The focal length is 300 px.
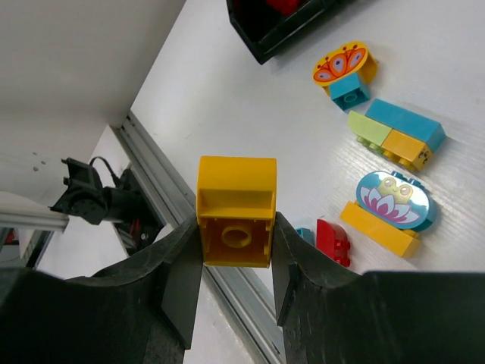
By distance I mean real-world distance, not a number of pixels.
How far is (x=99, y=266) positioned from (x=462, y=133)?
0.67 meters

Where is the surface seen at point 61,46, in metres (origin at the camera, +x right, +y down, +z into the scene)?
(-0.390, -0.277, 0.613)

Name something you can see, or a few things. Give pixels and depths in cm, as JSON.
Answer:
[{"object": "orange brick", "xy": [379, 230], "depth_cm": 25.4}, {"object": "yellow brick", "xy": [236, 216], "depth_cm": 12.6}, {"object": "teal brick", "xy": [349, 89], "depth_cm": 30.2}, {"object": "small red brick", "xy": [333, 241], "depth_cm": 27.9}]

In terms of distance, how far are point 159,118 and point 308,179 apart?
0.38 metres

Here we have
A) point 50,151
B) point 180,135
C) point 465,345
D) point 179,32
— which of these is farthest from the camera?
point 50,151

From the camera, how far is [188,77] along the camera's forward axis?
566 mm

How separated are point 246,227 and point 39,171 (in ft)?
1.32

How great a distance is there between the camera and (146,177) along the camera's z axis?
23.41 inches

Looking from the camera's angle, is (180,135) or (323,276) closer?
(323,276)

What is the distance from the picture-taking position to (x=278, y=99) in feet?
1.33

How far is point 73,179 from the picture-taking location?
1.477 feet

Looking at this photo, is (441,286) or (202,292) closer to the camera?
(441,286)

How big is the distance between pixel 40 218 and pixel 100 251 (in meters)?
0.25

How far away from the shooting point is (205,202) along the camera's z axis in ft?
0.42

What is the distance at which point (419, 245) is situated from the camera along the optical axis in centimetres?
25.8

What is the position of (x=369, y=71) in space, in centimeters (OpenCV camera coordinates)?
(12.7, -11.4, 31.1)

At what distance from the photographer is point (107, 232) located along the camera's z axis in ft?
2.08

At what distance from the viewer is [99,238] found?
0.66 metres
